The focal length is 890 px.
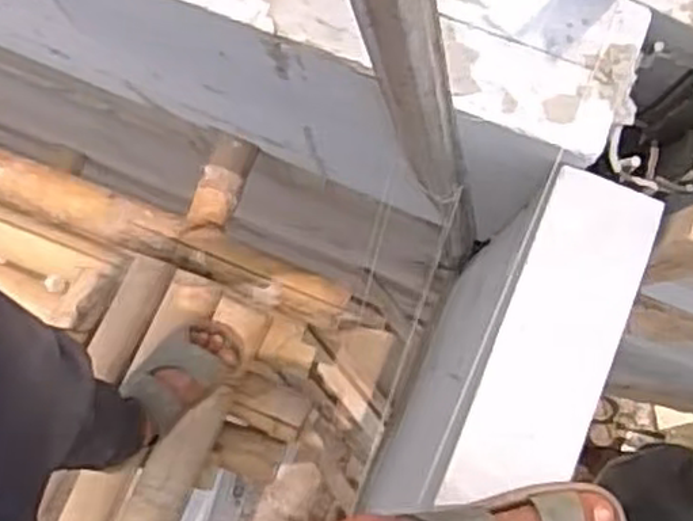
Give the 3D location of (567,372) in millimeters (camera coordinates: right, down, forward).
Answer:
(201, 100, 816)

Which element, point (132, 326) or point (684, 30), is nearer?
point (684, 30)

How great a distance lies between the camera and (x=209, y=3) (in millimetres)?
806

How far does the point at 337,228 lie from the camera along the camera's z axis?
8.179ft

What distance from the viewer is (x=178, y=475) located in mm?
1339

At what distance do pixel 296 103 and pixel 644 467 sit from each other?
138.5 cm

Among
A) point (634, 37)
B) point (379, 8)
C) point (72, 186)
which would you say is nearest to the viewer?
point (379, 8)

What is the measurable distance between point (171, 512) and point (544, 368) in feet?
2.366

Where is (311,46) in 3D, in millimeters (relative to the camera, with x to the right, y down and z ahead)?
(-32, -194, 799)

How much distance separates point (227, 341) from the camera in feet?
4.313

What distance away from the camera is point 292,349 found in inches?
56.26

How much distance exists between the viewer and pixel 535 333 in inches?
32.34

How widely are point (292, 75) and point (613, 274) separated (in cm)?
37.9

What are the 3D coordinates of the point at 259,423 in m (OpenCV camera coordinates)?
(-0.131, 0.247, 1.415)

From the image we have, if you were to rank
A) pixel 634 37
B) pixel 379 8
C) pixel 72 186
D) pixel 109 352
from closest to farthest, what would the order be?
pixel 379 8 → pixel 634 37 → pixel 109 352 → pixel 72 186

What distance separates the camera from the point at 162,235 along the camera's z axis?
4.717 feet

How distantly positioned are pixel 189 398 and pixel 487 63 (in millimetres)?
723

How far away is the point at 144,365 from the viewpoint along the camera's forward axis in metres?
1.288

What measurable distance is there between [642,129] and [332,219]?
1.434 metres

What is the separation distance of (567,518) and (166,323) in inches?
29.53

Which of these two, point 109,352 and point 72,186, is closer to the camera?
point 109,352

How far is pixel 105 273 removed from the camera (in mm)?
1427
